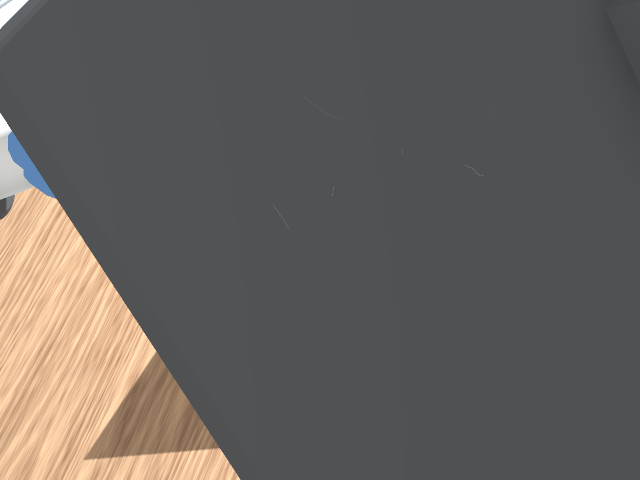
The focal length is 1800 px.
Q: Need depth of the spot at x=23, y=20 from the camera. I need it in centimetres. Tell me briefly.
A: 42.7cm.
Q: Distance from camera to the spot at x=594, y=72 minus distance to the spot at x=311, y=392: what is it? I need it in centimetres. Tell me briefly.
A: Around 14.6cm deeper.
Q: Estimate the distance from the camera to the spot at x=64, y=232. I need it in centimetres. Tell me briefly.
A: Maybe 144.9cm.
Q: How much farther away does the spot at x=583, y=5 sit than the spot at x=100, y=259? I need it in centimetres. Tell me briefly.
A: Roughly 19.5cm farther from the camera.
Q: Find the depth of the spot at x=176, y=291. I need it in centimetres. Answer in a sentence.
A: Its depth is about 45.8cm.
